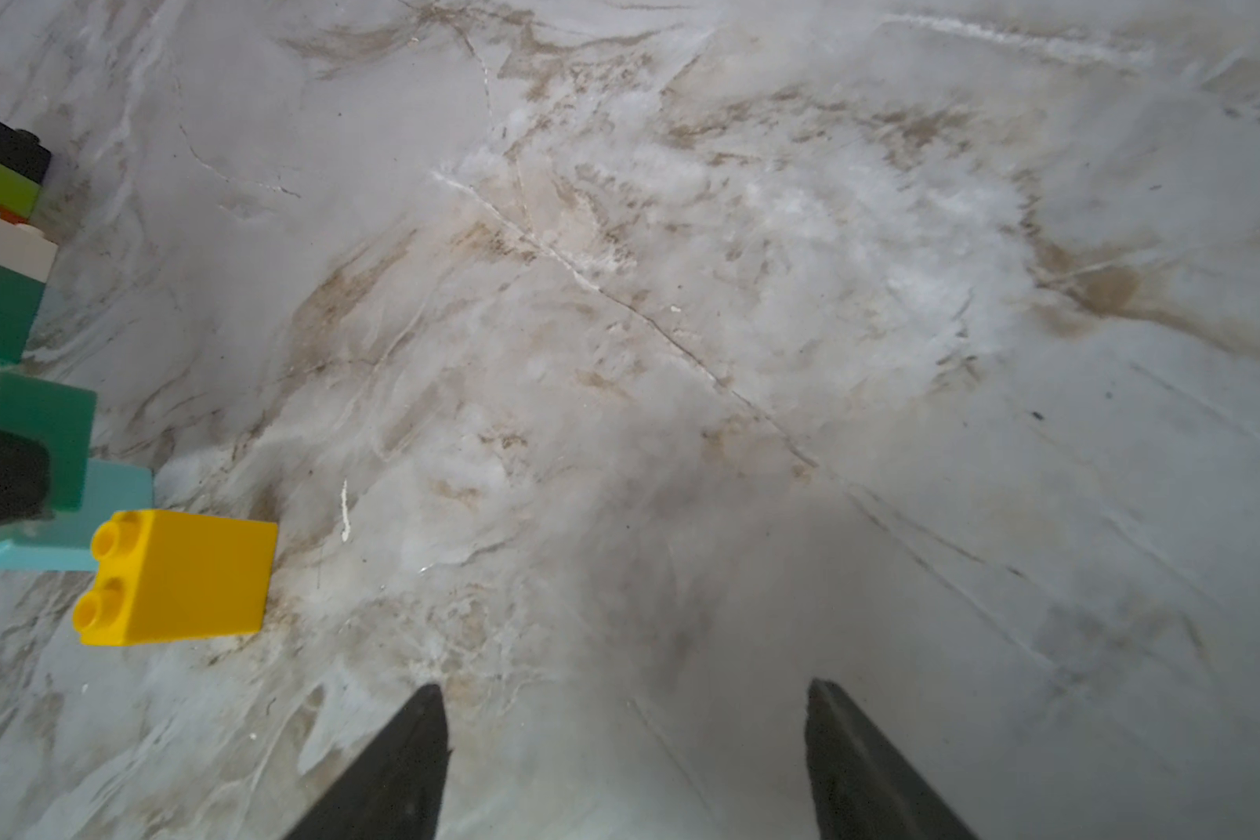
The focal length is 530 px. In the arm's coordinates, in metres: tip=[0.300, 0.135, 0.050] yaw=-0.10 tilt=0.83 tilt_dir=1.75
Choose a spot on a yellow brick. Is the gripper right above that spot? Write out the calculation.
Yellow brick: pixel (181, 576)
Spot straight below the gripper: (675, 685)
Gap right in the picture: about -0.128 m
Gap up in the picture: about 0.023 m
Picture right, in the arm's axes = (cos(yaw), sin(yaw)) = (cos(-0.10), sin(-0.10)) = (0.995, -0.100)
Picture up, in the arm's axes = (-sin(yaw), cos(yaw)) = (0.100, 0.995)
Move = gap right * picture right + gap up * picture up = -0.128 * (0.995, -0.100) + 0.023 * (0.100, 0.995) = (-0.125, 0.036) m
New position = tip + move = (0.300, 0.135) + (-0.125, 0.036) = (0.175, 0.171) m
Distance to move = sqrt((-0.125)^2 + 0.036^2) = 0.130 m
Lined up (within 0.02 m)? 0.130 >= 0.02, so no
